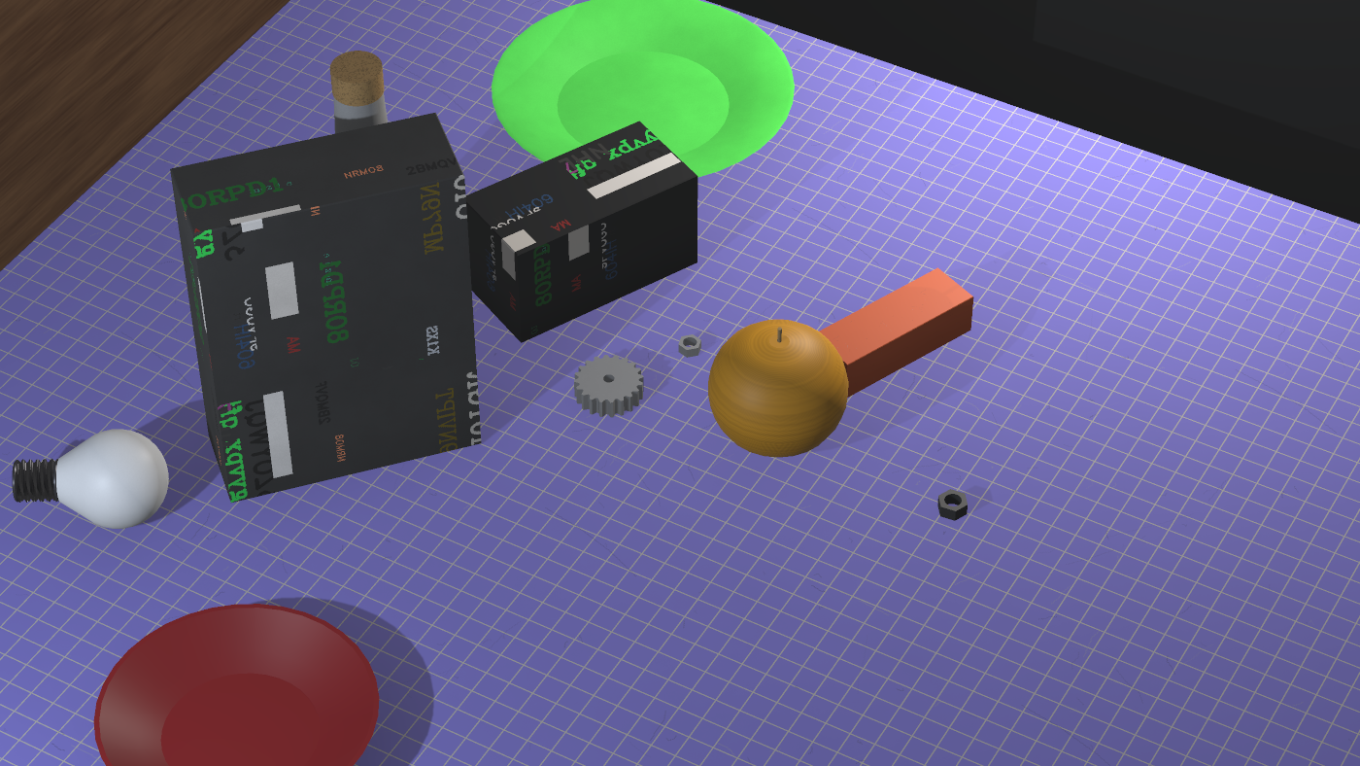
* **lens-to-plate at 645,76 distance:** 2.21 m.
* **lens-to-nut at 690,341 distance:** 2.03 m.
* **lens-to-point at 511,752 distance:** 1.79 m.
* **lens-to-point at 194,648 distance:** 1.83 m.
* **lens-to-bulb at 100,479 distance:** 1.87 m.
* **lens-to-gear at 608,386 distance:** 1.98 m.
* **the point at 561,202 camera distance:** 2.01 m.
